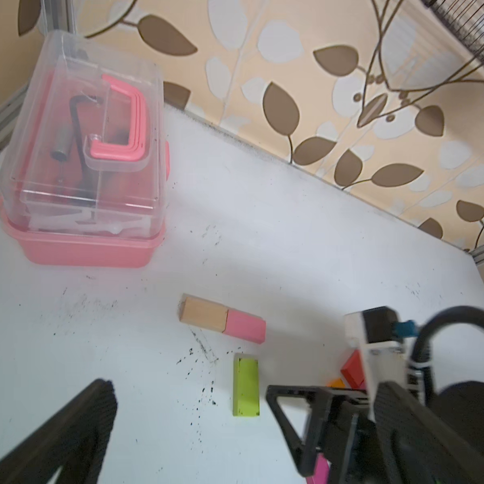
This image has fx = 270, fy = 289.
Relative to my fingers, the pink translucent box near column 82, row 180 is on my left.
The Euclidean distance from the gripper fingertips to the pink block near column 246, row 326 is 28.2 centimeters.
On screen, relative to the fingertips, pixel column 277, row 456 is lower.
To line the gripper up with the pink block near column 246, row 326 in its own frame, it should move 0.1 centimeters left and 17.8 centimeters down.
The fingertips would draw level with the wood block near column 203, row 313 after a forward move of 21.5 centimeters.
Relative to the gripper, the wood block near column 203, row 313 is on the left.
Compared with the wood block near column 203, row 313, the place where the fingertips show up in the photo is lower.
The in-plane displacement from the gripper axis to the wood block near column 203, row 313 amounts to 5.7 centimeters left and 15.3 centimeters down.
